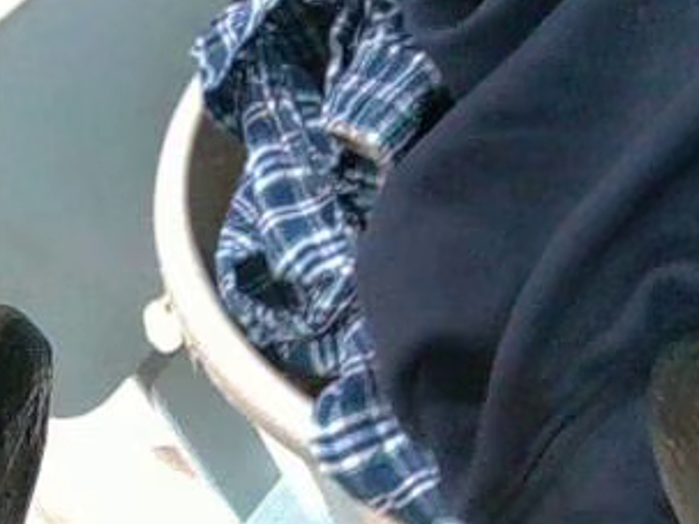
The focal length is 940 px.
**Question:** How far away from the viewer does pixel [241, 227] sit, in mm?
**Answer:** Estimated at 336mm.

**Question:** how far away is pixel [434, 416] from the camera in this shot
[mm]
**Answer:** It's 240mm away.

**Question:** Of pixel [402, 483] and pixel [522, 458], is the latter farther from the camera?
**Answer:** no

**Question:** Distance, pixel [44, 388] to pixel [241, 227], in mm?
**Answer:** About 236mm apart.

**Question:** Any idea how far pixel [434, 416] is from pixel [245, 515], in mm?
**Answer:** It comes to 403mm.

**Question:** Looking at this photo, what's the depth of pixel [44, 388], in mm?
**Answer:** About 101mm from the camera.

